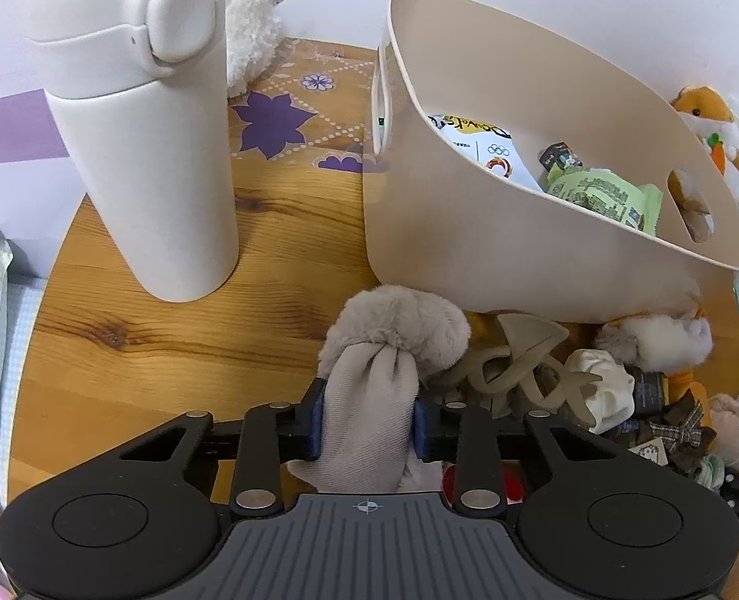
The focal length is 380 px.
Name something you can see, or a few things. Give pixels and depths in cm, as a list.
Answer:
- table (176, 331): 18.4 cm
- green packet (599, 196): 21.0 cm
- beige basket (451, 249): 15.3 cm
- grey fur-topped pouch (370, 413): 11.5 cm
- fluffy white plush (250, 25): 21.1 cm
- white printed card (477, 142): 20.5 cm

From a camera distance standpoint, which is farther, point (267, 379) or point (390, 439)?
point (267, 379)

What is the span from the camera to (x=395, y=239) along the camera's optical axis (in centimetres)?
17.3

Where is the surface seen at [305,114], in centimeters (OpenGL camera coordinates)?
(-5.2, 15.1, -28.3)

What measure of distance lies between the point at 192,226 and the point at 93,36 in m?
0.095

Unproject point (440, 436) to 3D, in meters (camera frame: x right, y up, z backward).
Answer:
(0.019, -0.036, -0.096)

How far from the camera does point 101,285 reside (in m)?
0.177

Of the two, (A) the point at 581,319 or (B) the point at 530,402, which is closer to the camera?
(B) the point at 530,402

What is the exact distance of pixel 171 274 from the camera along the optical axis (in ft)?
0.521

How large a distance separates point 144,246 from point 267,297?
86mm

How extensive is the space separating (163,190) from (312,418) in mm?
88

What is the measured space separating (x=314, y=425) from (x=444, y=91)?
25.4cm

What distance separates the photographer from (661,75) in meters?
0.287

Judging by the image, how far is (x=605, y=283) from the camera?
0.538 feet

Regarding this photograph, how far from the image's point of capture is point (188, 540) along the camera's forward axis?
0.151 ft

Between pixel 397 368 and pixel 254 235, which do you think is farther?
pixel 254 235

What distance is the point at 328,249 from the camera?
0.769 feet

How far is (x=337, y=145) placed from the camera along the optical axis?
10.88 inches
